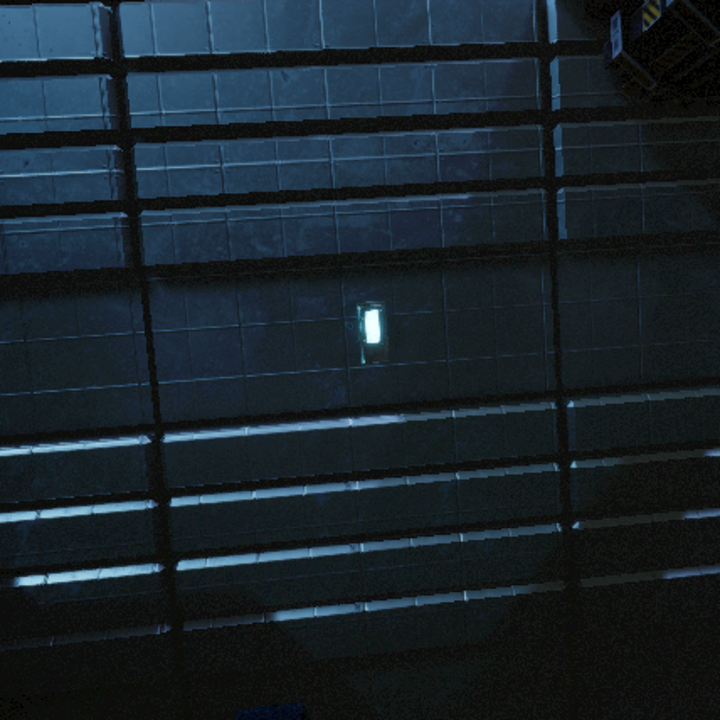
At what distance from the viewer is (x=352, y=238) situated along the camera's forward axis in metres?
7.62

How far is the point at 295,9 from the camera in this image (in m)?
7.22

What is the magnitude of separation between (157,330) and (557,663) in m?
8.05

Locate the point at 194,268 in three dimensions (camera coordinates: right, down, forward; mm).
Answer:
(-2309, -1326, 7817)

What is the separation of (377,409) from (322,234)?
277cm

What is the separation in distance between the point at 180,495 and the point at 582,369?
630 cm

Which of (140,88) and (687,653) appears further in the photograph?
(687,653)

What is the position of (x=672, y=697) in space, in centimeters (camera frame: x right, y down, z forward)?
(510, 546, 869)

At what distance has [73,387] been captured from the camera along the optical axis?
324 inches

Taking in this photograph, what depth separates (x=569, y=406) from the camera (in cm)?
793

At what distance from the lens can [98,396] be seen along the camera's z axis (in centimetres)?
824

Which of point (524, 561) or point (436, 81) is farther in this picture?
point (524, 561)

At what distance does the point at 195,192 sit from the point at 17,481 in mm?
4773

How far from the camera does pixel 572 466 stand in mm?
8052

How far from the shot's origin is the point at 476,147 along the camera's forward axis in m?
7.39

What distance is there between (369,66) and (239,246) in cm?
312

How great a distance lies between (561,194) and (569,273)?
1.18 m

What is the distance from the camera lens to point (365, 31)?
7.22 meters

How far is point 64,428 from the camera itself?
8.32 metres

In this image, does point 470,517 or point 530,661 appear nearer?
point 470,517

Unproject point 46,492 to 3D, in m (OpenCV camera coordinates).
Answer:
(-4.37, 1.82, 8.23)
